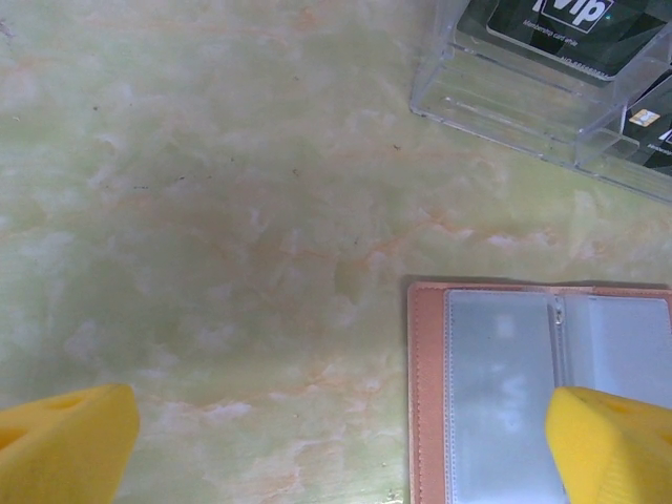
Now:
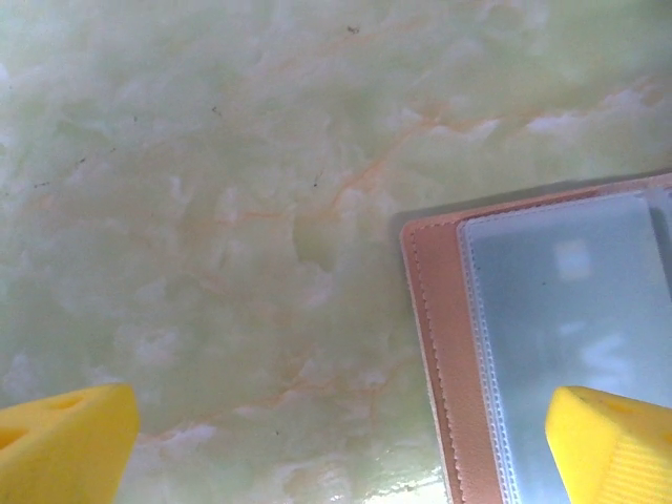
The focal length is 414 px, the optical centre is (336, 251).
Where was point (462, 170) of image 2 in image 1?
[448, 256]
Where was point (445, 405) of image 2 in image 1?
[418, 408]
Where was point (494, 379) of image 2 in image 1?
[452, 394]
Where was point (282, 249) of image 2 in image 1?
[325, 282]
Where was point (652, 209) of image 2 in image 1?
[548, 305]
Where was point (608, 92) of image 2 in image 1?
[532, 231]
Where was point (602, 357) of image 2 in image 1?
[512, 388]
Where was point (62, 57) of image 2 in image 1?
[181, 95]
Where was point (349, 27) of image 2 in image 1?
[394, 145]
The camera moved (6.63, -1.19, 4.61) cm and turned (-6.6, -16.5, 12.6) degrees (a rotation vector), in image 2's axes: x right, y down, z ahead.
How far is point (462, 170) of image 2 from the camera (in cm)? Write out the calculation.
In image 1: (448, 256)
Lens distortion: small
With the camera's turn undone = (448, 256) rotated by (6.6, 16.5, -12.6) degrees = (584, 163)
Parallax in x = 584 - 462 = 122 px
Pixels from centre = 584 - 336 = 248 px
Depth = (focal length * move right - pixels from centre * move ahead) / parallax = (414 * 6.63 - 248 * 4.61) / 122 = (2744.82 - 1143.28) / 122 = 1601.54 / 122 = 13.1 cm
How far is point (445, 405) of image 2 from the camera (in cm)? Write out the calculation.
In image 1: (418, 408)
Lens distortion: small
With the camera's turn undone = (418, 408) rotated by (6.6, 16.5, -12.6) degrees = (578, 334)
Parallax in x = 578 - 445 = 133 px
Pixels from centre = 578 - 336 = 242 px
Depth = (focal length * move right - pixels from centre * move ahead) / parallax = (414 * 6.63 - 242 * 4.61) / 133 = (2744.82 - 1115.62) / 133 = 1629.2 / 133 = 12.2 cm
